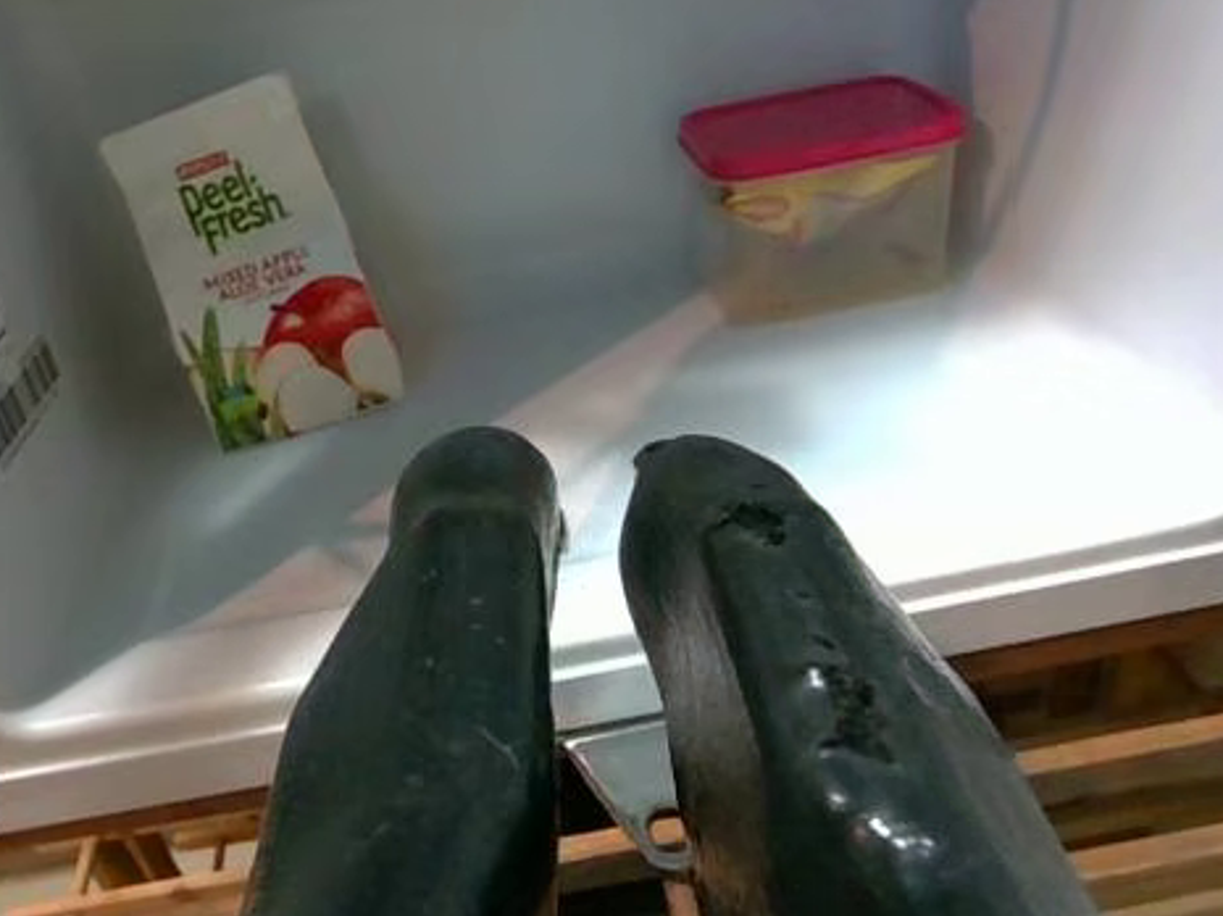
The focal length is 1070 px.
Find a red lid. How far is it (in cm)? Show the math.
Pixel: (798, 130)
Edge pixels: (687, 151), (956, 102)
Size in the image = √((956 − 687)² + (151 − 102)²) = 273 px
Actual size ≈ 10.2 cm
Depth = focal length × actual size / size in the image = 1070 × 10.2 / 273 = 40.0 cm
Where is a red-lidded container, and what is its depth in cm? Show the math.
Pixel: (827, 180)
Edge pixels: (709, 221), (951, 172)
Size in the image = √((951 − 709)² + (221 − 172)²) = 247 px
Actual size ≈ 9.0 cm
Depth = focal length × actual size / size in the image = 1070 × 9.0 / 247 = 39.0 cm
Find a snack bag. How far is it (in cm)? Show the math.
Pixel: (282, 340)
Edge pixels: (191, 107), (315, 425)
Size in the image = √((315 − 191)² + (425 − 107)²) = 341 px
Actual size ≈ 12.3 cm
Depth = focal length × actual size / size in the image = 1070 × 12.3 / 341 = 38.6 cm
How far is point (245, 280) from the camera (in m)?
0.385
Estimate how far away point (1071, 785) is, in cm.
27.3
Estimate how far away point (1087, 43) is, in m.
0.325
